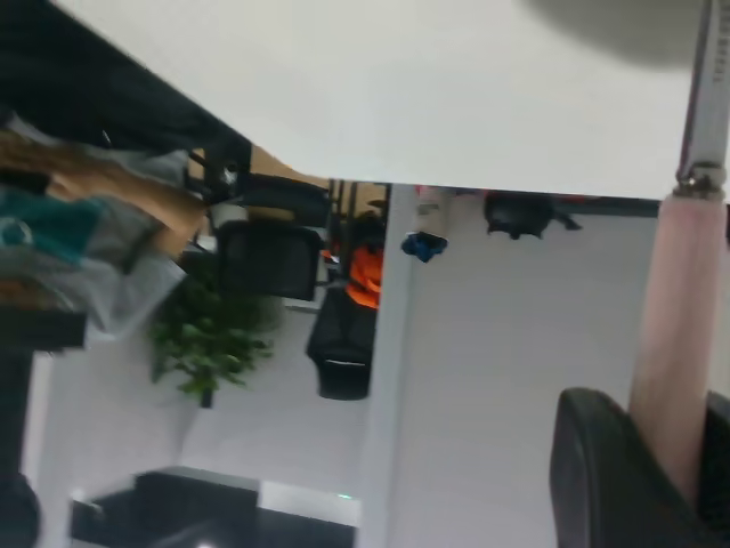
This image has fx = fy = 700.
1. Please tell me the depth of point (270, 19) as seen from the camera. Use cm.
Depth: 37.4 cm.
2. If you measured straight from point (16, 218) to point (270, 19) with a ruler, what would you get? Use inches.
My estimate is 48.1 in.
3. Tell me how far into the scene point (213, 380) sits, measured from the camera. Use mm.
About 5180 mm from the camera.
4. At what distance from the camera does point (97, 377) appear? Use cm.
I'd estimate 453.3 cm.
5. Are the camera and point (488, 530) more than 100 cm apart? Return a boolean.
True
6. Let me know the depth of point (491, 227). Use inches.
Estimated at 58.8 in.
